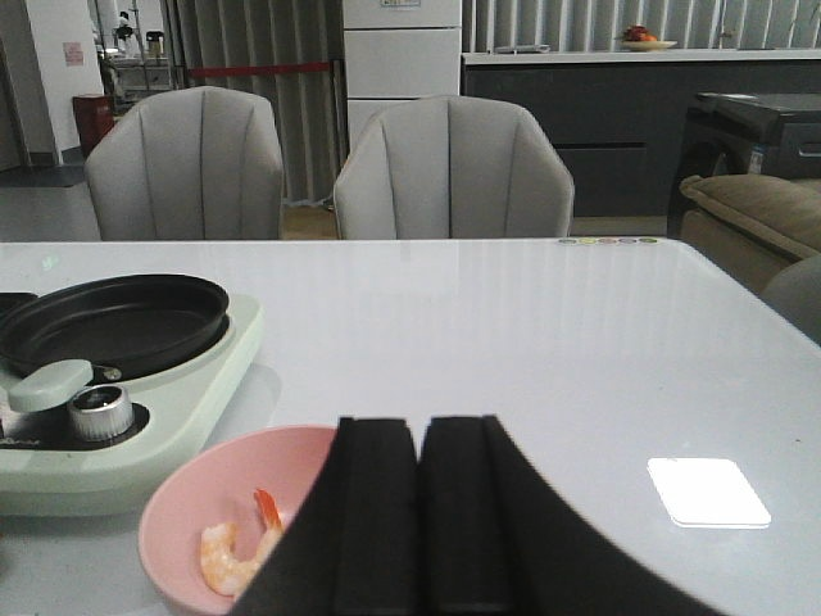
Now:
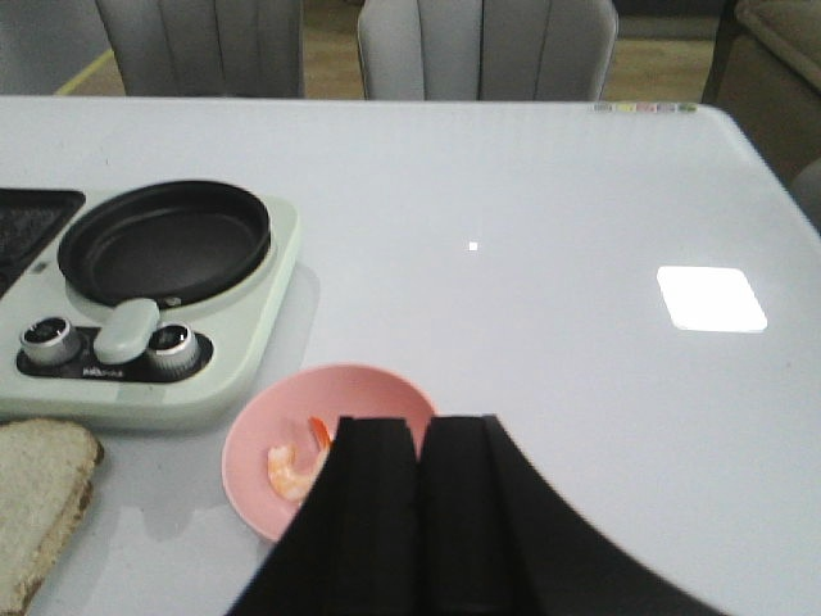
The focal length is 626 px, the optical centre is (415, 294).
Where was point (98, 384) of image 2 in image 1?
[7, 452]
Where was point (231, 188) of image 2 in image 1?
[192, 279]
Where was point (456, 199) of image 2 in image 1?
[428, 309]
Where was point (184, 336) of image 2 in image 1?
[116, 397]
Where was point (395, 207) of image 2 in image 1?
[366, 316]
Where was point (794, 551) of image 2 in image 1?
out of view
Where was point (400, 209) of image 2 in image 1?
[371, 318]
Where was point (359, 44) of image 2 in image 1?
[335, 211]
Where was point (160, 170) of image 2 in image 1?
hidden
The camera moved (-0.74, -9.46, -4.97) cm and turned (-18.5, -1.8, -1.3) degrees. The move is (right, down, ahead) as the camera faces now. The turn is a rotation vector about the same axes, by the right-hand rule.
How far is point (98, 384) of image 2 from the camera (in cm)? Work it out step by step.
In image 1: (7, 452)
Lens distortion: small
Without the rotation = (7, 452) rotated by (18.5, 1.8, 1.3) degrees = (43, 237)
Shift in y = 237 - 384 = -147 px
Pixels from centre = 237 - 294 = -57 px
Depth = (focal length × move down - pixels from centre × move ahead) / shift = (626 × (-9.46) - (-57) × (-4.97)) / (-147) = (-5921.96 - 283.29) / (-147) = -6205.25 / (-147) = 42.2 cm
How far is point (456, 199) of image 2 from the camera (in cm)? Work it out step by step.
In image 1: (428, 309)
Lens distortion: small
Without the rotation = (428, 309) rotated by (18.5, 1.8, 1.3) degrees = (451, 102)
Shift in y = 102 - 199 = -97 px
Pixels from centre = 102 - 294 = -192 px
Depth = (focal length × move down - pixels from centre × move ahead) / shift = (626 × (-9.46) - (-192) × (-4.97)) / (-97) = (-5921.96 - 954.24) / (-97) = -6876.2 / (-97) = 70.9 cm
